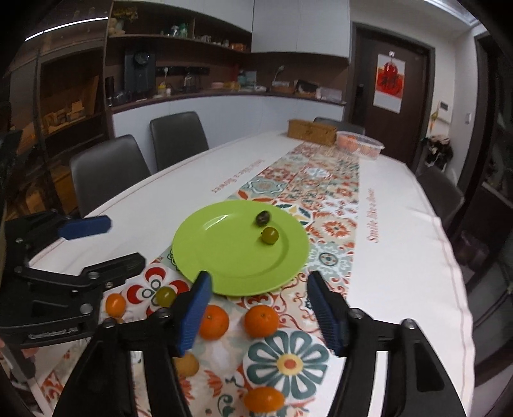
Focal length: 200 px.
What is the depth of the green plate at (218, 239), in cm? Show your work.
True span ≈ 21.6 cm
Edge pixels: (172, 248), (308, 248)
Apparent span = 308 - 172 = 136 px
Depth = focal length * true span / apparent span = 200 * 21.6 / 136 = 31.8 cm
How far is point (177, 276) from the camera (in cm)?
27.0
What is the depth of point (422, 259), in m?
0.310
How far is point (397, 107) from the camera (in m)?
1.572
